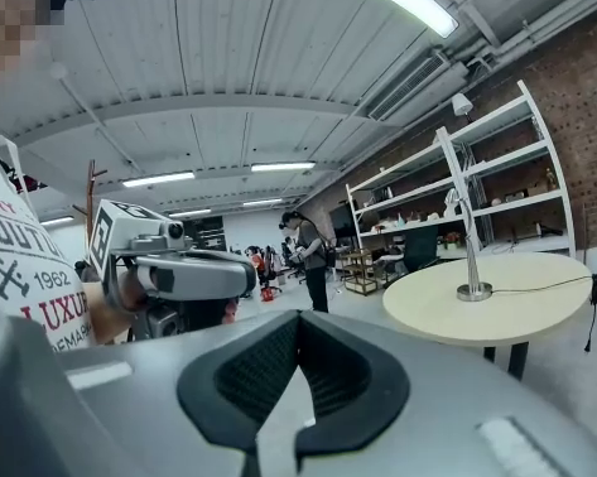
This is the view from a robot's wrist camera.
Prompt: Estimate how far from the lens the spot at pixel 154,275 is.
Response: ~0.5 feet

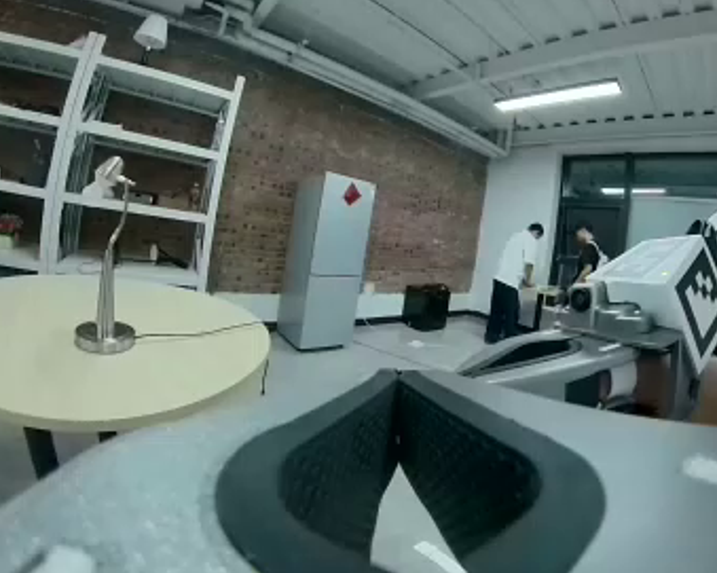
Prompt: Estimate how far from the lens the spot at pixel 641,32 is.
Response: ~3.9 feet

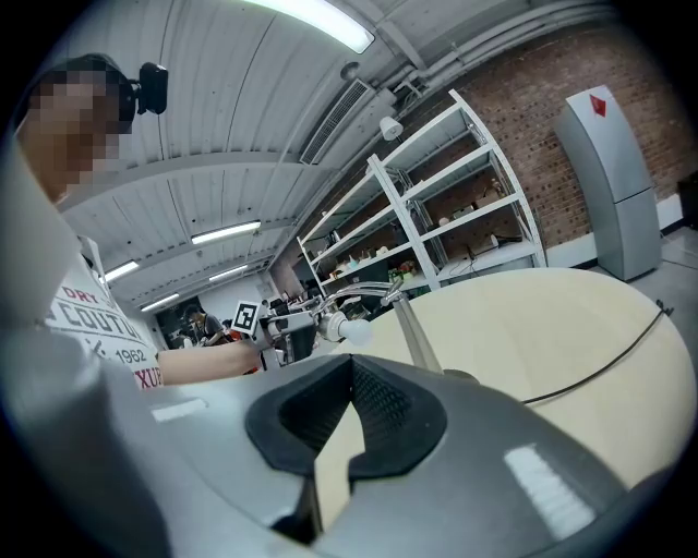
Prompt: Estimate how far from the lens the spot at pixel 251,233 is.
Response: ~9.6 feet

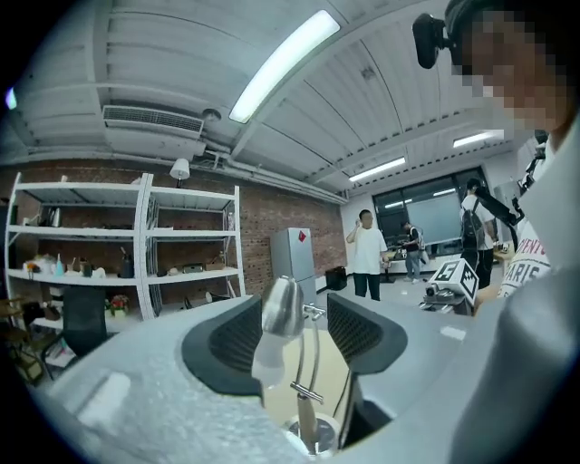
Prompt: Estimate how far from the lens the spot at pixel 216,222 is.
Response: ~6.0 feet

